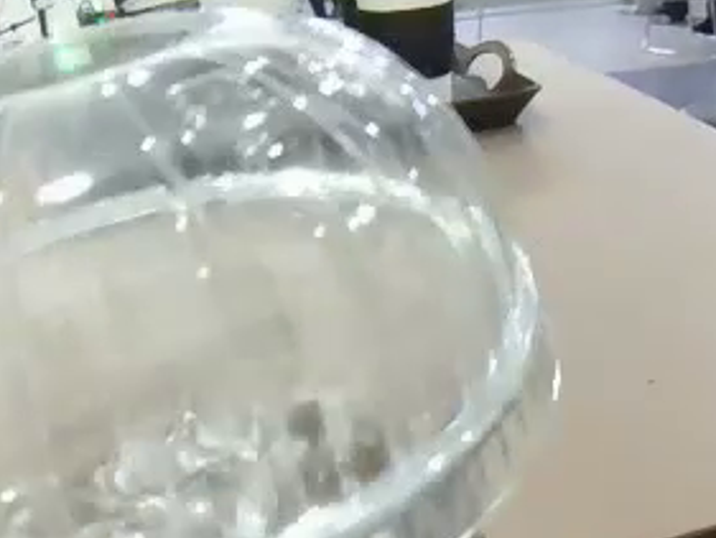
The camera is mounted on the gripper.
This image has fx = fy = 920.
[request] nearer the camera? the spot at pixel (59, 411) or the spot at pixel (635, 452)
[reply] the spot at pixel (59, 411)
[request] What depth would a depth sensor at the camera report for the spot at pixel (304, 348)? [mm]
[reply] about 82 mm
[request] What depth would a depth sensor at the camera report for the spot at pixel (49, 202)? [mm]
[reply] about 84 mm
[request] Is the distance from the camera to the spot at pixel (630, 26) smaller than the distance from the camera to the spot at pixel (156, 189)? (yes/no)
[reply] no
